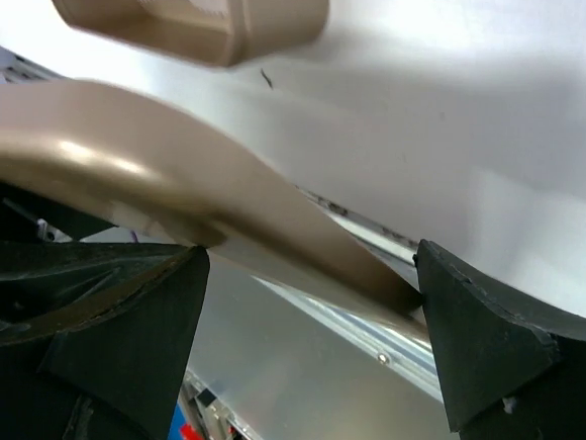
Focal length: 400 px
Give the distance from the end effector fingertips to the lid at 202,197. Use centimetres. Distance from the claw tips to the lid at 202,197 is estimated at 6.0 centimetres.
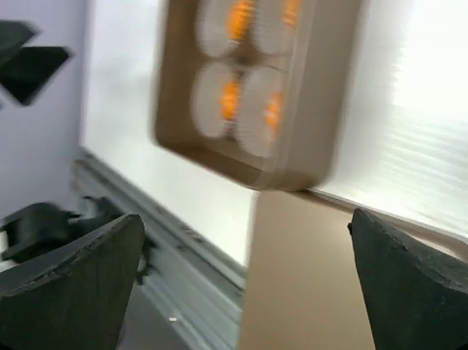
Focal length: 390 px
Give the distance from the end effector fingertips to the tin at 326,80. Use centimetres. Distance from the claw tips to the tin at 326,80 is estimated at 13.7 centimetres.
